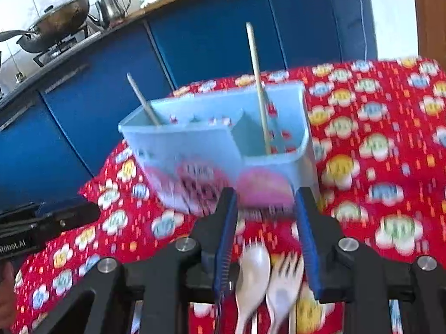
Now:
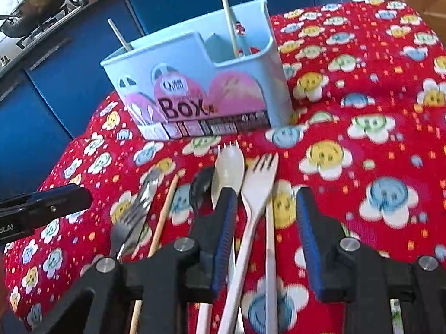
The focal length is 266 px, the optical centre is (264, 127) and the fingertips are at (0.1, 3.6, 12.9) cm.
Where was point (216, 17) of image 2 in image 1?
[247, 95]
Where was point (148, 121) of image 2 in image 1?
[168, 192]
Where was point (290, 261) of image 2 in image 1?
out of view
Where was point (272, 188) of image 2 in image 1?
[296, 297]
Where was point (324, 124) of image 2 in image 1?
[353, 225]
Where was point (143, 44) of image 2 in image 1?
[167, 115]
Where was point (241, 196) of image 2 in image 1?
[265, 300]
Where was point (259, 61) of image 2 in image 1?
[293, 164]
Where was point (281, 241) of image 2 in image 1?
out of view
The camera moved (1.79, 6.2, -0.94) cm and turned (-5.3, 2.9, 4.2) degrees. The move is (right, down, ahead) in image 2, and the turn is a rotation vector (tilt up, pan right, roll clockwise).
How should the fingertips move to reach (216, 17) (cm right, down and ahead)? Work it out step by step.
Same point in image 1: (247, 95)
Lens distortion: too large to triangulate
Depth ≈ 25.4 cm
Right of the camera ≈ -5.0 cm
Down from the camera ≈ -11.5 cm
From the fingertips = (right, down, depth) − fingertips = (-5.0, -11.5, 25.4) − (0.1, 3.6, 12.9) = (-5.1, -15.1, 12.5) cm
Would closing now pinch that exact spot? no
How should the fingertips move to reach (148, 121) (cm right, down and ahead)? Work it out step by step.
Same point in image 1: (168, 192)
Lens distortion: too large to triangulate
Depth ≈ 28.2 cm
Right of the camera ≈ -13.1 cm
Down from the camera ≈ -0.8 cm
From the fingertips = (right, down, depth) − fingertips = (-13.1, -0.8, 28.2) − (0.1, 3.6, 12.9) = (-13.2, -4.4, 15.3) cm
Would closing now pinch that exact spot? no
